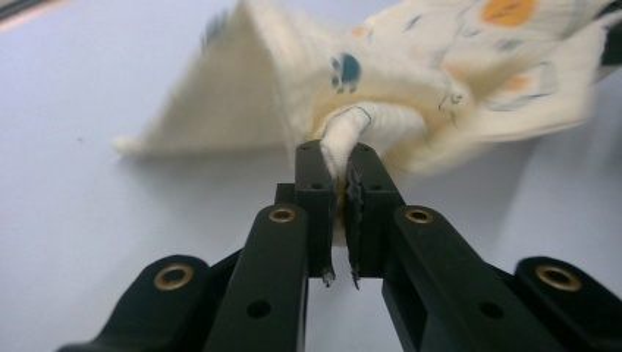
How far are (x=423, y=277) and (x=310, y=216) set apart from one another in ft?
0.111

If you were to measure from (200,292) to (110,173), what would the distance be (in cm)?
16.3

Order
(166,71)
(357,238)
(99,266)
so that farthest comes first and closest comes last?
(166,71) > (99,266) > (357,238)

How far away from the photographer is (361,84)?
0.143m

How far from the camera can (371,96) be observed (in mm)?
149

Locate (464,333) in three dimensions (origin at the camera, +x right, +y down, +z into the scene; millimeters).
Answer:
(23, 24, 47)

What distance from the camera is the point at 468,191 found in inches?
7.86

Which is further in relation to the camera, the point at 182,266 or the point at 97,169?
the point at 97,169

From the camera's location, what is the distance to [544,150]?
220 mm

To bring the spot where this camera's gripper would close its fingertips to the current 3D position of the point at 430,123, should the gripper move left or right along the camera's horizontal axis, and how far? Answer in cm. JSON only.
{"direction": "right", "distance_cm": 5.0}

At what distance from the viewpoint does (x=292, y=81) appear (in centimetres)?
12.9

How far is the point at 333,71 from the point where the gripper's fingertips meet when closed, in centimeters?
5.3

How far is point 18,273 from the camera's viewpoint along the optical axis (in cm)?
15.7

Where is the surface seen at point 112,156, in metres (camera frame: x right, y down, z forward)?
(-0.121, -0.012, 0.193)

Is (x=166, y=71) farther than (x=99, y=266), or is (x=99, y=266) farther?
(x=166, y=71)

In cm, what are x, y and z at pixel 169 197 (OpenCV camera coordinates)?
(-8.1, 1.2, 18.3)

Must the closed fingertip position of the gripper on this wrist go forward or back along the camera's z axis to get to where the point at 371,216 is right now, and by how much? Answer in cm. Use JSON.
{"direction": "back", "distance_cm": 2.7}

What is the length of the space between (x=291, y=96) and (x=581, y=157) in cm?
21.6

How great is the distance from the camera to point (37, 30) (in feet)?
0.785

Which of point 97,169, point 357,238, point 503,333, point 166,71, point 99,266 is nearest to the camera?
point 503,333

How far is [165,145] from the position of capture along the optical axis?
190mm

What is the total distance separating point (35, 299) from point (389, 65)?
7.92 inches

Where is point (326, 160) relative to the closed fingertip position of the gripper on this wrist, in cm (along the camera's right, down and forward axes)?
(-0.5, -0.7, -0.5)

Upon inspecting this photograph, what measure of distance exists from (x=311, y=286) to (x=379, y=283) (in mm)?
36

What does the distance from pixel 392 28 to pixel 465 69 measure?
0.097 metres

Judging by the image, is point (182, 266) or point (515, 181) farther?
point (515, 181)

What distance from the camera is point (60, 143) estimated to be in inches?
7.64
